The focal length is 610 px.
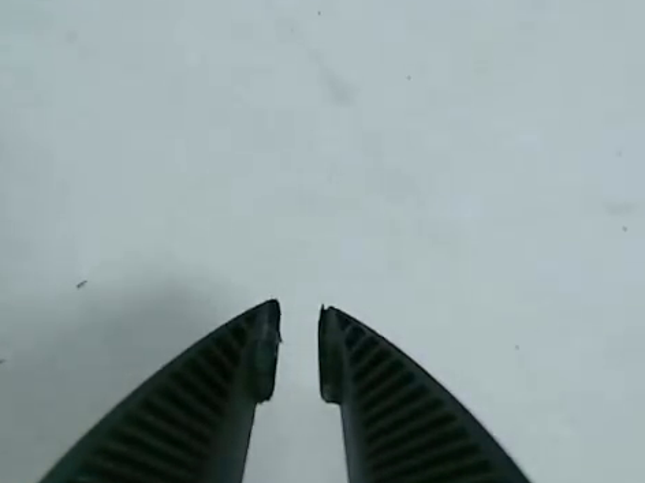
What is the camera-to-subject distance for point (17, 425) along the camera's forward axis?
179 mm

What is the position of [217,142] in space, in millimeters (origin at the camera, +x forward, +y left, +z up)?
(181, 30, 29)

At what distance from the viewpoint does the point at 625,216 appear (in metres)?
0.187

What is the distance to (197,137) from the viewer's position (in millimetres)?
181

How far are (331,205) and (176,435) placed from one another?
100 millimetres

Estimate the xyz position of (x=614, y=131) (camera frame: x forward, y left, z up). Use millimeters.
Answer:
(187, -88, 33)

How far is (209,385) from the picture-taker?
109 mm

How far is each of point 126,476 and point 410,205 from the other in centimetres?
12.0

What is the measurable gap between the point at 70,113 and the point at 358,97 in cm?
8.3

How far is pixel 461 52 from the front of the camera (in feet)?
0.607

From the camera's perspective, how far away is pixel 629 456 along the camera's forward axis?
0.188m

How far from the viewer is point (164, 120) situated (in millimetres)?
180

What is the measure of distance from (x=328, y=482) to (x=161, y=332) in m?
0.067

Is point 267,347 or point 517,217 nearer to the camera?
point 267,347

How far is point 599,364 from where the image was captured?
0.187 meters

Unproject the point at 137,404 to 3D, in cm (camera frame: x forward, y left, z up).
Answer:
(10.0, 3.0, -2.6)

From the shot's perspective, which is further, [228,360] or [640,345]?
[640,345]

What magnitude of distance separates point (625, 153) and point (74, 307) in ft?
0.558

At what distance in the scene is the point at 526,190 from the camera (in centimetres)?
18.6
